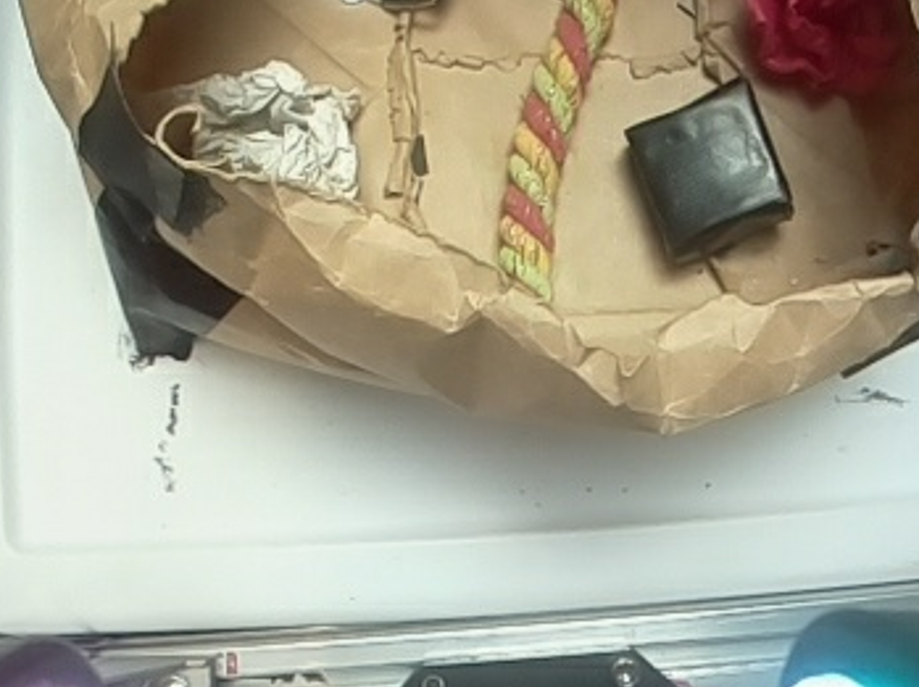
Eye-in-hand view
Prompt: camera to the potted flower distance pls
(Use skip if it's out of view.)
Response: skip

Prompt: Can you see a flower? Answer yes or no.
Response: yes

